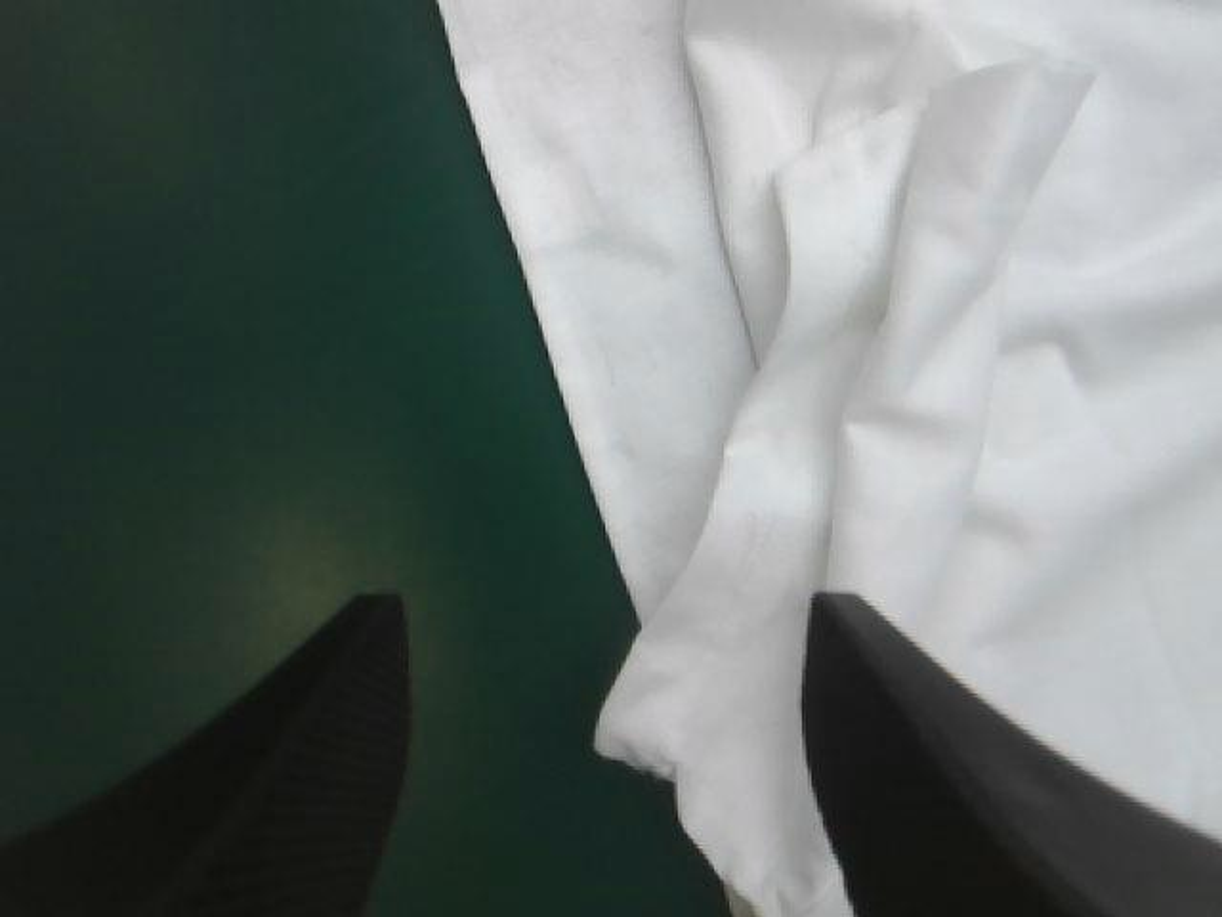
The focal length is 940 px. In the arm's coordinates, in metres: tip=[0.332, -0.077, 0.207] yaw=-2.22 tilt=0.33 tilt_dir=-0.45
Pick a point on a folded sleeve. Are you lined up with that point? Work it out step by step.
Folded sleeve: pixel (766, 631)
Spot straight below the gripper: (642, 515)
Offset right in the picture ≈ 0.032 m
Offset up in the picture ≈ -0.030 m
Picture right, in the arm's axes = (cos(yaw), sin(yaw)) = (cos(-2.22), sin(-2.22)) = (-0.605, -0.797)
Picture up, in the arm's axes = (-sin(yaw), cos(yaw)) = (0.797, -0.605)
Move = offset right × picture right + offset up × picture up = 0.032 × (-0.605, -0.797) + (-0.030) × (0.797, -0.605) = (-0.043, -0.007) m
Goal = tip + move = (0.332, -0.077) + (-0.043, -0.007) = (0.289, -0.084) m
Length of the move = √((-0.043)² + (-0.007)²) = 0.044 m
Lined up (within 0.02 m)? 0.044 ≥ 0.02, so no
